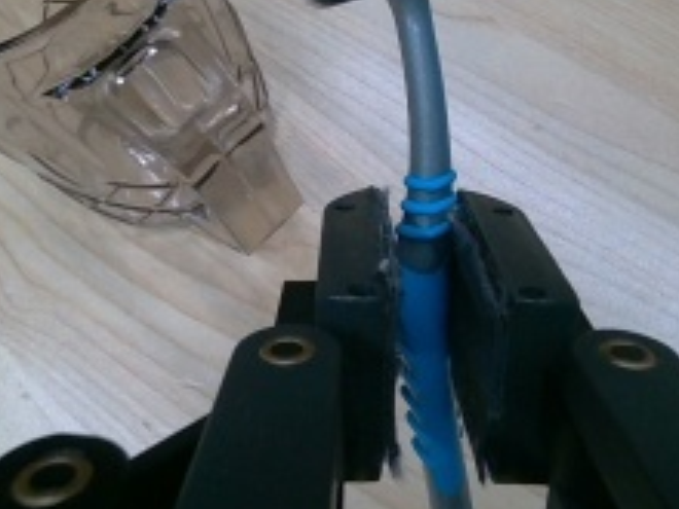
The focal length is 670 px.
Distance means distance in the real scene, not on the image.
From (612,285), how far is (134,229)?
147mm

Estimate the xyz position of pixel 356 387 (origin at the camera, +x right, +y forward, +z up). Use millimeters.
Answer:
(2, 78, -15)

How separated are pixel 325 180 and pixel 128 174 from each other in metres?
0.064

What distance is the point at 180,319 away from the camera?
20.5cm

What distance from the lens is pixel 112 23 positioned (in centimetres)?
12.5

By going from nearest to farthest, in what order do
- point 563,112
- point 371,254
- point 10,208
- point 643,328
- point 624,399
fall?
1. point 624,399
2. point 371,254
3. point 643,328
4. point 563,112
5. point 10,208

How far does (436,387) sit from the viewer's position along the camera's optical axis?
0.318 ft

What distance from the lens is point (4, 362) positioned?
0.690 ft

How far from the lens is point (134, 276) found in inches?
8.34

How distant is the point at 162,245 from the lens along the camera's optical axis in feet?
0.701

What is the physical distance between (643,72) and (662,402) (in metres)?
0.172

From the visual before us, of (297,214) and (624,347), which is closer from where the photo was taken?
(624,347)

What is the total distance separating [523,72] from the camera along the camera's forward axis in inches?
8.33

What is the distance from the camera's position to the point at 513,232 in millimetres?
89

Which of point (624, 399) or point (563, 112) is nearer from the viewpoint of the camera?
point (624, 399)

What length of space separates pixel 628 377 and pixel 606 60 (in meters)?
0.170

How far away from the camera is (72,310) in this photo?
212 mm

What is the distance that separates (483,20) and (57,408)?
0.182m

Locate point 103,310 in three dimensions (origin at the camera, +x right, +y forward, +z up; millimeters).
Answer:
(-73, 210, -17)

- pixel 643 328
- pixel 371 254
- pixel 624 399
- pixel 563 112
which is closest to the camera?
pixel 624 399

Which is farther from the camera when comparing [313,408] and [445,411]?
[445,411]

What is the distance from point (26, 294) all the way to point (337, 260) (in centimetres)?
16.4

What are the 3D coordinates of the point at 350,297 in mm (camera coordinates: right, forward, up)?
(1, 77, -5)
